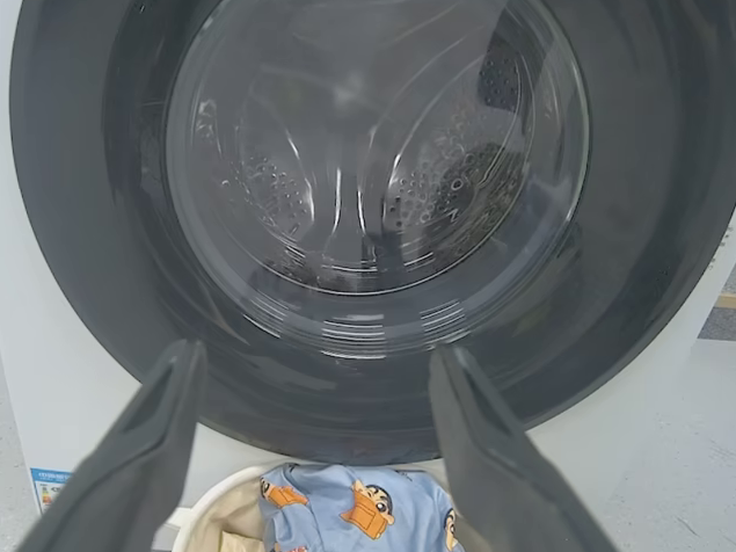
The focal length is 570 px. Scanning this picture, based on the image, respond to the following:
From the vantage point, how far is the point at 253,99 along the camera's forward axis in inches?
16.11

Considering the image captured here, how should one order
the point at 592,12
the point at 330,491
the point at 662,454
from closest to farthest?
the point at 592,12 < the point at 330,491 < the point at 662,454

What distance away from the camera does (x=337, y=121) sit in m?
0.422

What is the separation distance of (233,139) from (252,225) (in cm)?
7.1

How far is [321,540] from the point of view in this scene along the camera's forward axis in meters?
0.449

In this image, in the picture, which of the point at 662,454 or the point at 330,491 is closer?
the point at 330,491

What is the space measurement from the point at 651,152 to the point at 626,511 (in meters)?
0.605

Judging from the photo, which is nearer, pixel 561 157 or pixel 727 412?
pixel 561 157

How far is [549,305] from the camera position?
45.8cm

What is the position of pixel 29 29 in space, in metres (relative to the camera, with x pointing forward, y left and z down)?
(0.337, 0.206, -0.151)

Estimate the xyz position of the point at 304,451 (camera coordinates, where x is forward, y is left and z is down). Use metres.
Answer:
(0.492, 0.056, 0.155)

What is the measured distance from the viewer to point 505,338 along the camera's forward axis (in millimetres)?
472

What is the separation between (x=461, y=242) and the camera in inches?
18.69

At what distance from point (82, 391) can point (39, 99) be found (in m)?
0.271

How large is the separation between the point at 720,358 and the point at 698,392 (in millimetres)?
161

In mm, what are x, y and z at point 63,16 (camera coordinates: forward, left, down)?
(336, 184, -157)

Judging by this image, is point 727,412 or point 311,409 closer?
point 311,409

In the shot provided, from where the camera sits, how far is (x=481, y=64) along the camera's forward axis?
15.60 inches

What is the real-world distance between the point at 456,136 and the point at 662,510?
2.244 ft

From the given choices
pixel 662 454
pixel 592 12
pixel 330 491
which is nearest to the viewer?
pixel 592 12

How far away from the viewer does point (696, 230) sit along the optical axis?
416 millimetres

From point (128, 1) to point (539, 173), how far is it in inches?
11.97

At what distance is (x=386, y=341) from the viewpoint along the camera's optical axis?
1.633ft
